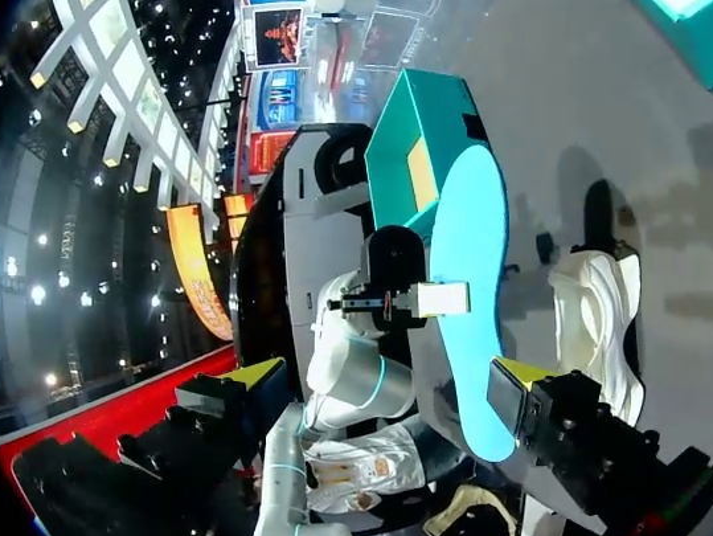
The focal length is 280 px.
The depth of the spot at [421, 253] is 0.306 m.
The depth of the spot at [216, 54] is 5.568 m.
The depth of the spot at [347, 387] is 0.384 m.
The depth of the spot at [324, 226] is 2.794 m.
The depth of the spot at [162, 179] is 5.410 m.
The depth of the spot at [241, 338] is 2.497 m.
